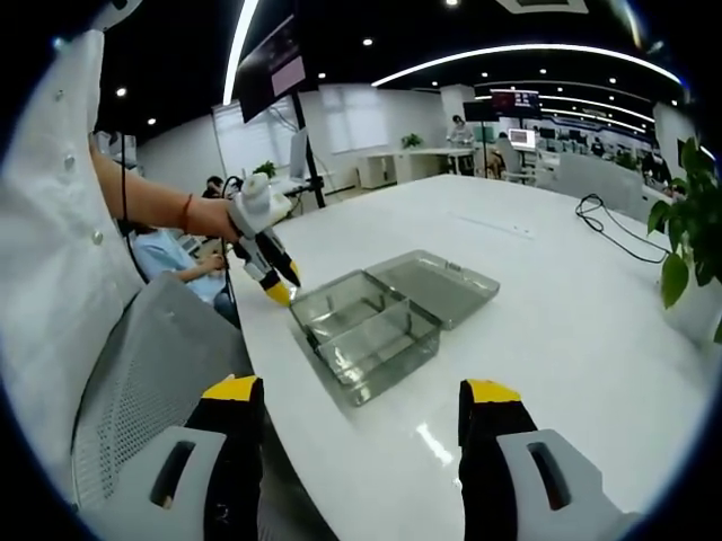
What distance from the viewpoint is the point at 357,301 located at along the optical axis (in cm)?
35.2

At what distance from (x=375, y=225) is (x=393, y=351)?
0.430 metres

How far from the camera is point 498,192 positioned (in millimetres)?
781

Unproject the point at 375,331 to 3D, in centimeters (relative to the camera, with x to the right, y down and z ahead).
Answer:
(1.4, 6.0, 25.2)

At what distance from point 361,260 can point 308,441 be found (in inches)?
13.62

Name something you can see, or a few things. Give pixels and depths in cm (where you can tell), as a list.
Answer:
- box (367, 326): 24.1 cm
- mesh chair (146, 382)

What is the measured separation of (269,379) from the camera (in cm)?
25.0

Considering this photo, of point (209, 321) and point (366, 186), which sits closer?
point (209, 321)

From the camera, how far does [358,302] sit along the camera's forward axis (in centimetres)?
35.0

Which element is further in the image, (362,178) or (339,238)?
(362,178)

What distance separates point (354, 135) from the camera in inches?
190.54

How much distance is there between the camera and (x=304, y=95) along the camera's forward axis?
13.296ft

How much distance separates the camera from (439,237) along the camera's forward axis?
19.77 inches

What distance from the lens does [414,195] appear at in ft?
2.844

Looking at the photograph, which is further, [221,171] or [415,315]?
[221,171]

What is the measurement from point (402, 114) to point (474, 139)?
276.1 centimetres

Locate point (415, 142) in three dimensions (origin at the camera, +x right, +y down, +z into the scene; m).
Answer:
(1.035, -2.573, 3.992)

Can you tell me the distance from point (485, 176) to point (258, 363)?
422.6 centimetres
